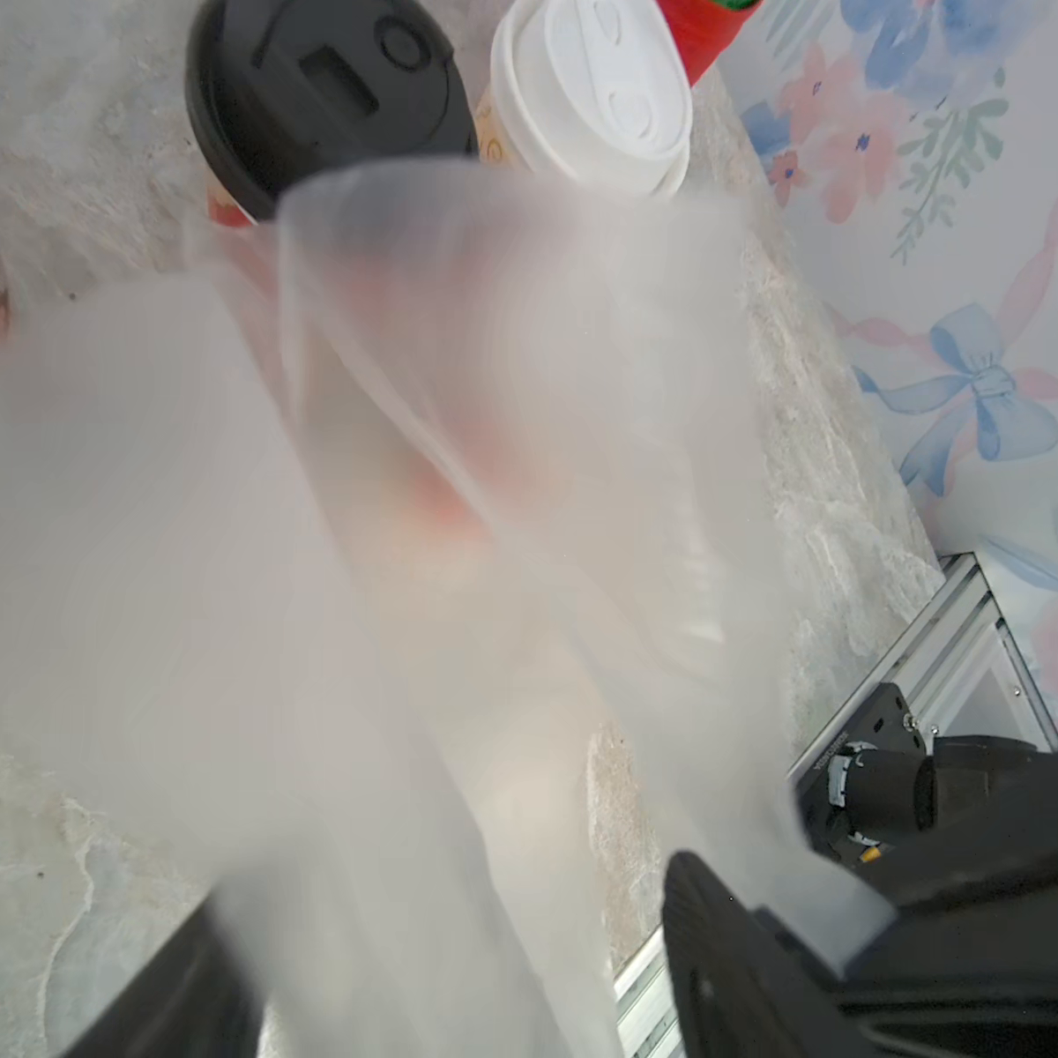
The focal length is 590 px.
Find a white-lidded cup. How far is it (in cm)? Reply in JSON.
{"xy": [584, 112], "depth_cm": 21.0}
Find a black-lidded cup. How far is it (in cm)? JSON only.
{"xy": [319, 82], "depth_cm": 16.6}
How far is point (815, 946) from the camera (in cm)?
8.3
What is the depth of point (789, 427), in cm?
51.4
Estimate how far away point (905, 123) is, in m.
0.517
